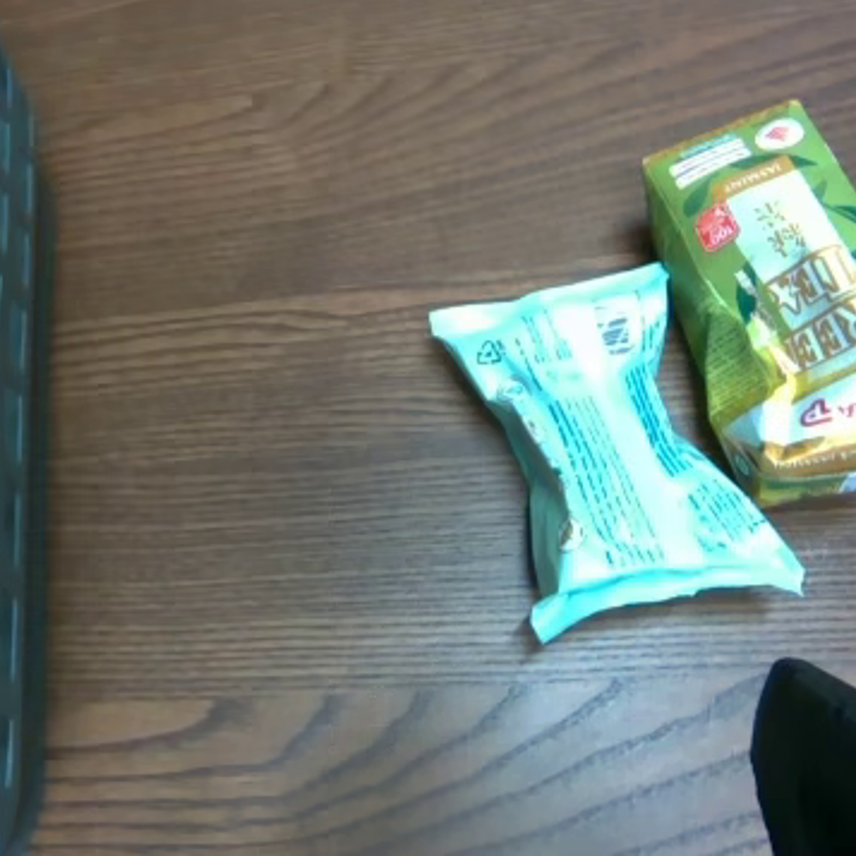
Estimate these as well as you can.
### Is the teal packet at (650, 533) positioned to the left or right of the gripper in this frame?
Right

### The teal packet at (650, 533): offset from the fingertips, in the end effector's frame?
9.8cm to the right, 6.2cm down and 12.8cm forward

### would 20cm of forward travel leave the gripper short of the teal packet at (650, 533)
No

